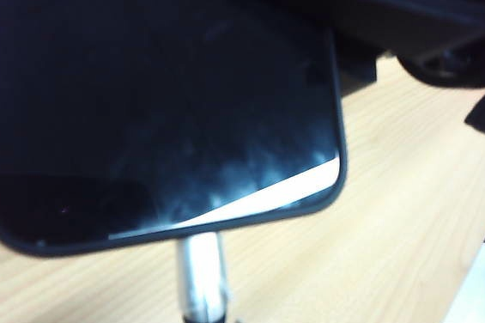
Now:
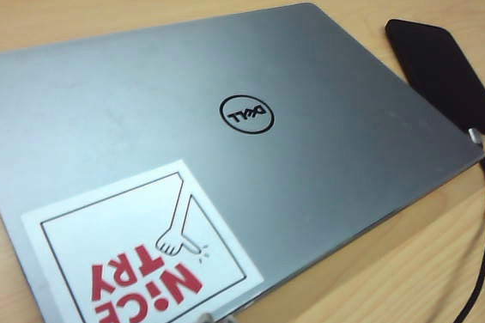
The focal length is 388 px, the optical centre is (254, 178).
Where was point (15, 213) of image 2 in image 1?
out of view
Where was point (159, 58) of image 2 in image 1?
out of view
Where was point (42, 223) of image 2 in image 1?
out of view
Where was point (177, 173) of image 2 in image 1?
out of view
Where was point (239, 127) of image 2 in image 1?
out of view
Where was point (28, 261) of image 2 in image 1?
out of view
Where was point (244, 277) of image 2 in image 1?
out of view
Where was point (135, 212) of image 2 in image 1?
out of view
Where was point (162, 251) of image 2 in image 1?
out of view
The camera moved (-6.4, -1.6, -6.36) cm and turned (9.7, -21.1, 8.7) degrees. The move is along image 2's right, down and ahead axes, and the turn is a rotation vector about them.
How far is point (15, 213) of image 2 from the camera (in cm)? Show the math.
Same point in image 1: out of view, so can't triangulate
Depth by eye: about 19.7 cm
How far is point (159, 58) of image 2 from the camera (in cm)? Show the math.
Same point in image 1: out of view, so can't triangulate
Depth by eye: about 29.6 cm
